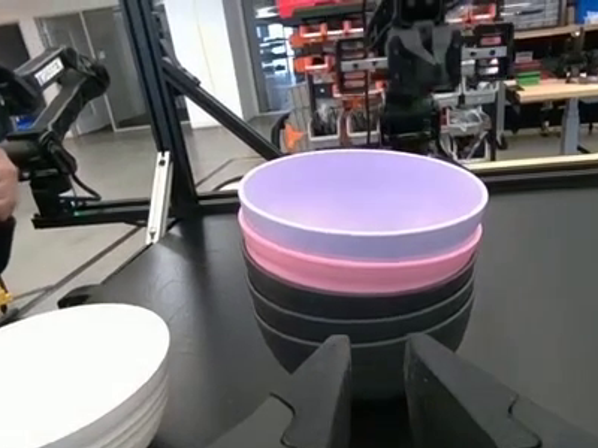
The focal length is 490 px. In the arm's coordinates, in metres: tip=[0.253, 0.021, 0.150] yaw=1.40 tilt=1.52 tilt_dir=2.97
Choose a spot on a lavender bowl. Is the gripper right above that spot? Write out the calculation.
Lavender bowl: at (362, 202)
Going straight down, the gripper lands: below the picture
Offset right in the picture ≈ 0.011 m
Offset up in the picture ≈ 0.257 m
Picture right, in the arm's axes = (cos(yaw), sin(yaw)) = (cos(1.40), sin(1.40)) = (0.170, 0.985)
Picture up, in the arm's axes = (-sin(yaw), cos(yaw)) = (-0.985, 0.170)
Move = offset right × picture right + offset up × picture up = 0.011 × (0.170, 0.985) + 0.257 × (-0.985, 0.170) = (-0.251, 0.055) m
Target = tip + move = (0.253, 0.021) + (-0.251, 0.055) = (0.002, 0.076) m
Length of the move = √((-0.251)² + 0.055²) = 0.257 m
Lined up (within 0.02 m)? 0.257 ≥ 0.02, so no
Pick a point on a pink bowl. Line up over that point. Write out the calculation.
Pink bowl: at (358, 265)
Going straight down, the gripper lands: below the picture
Offset right in the picture ≈ 0.000 m
Offset up in the picture ≈ 0.125 m
Picture right, in the arm's axes = (cos(yaw), sin(yaw)) = (cos(1.40), sin(1.40)) = (0.170, 0.985)
Picture up, in the arm's axes = (-sin(yaw), cos(yaw)) = (-0.985, 0.170)
Move = offset right × picture right + offset up × picture up = 0.000 × (0.170, 0.985) + 0.125 × (-0.985, 0.170) = (-0.123, 0.021) m
Target = tip + move = (0.253, 0.021) + (-0.123, 0.021) = (0.130, 0.042) m
Length of the move = √((-0.123)² + 0.021²) = 0.125 m
Already lined up (within 0.02 m)? 0.125 ≥ 0.02, so no
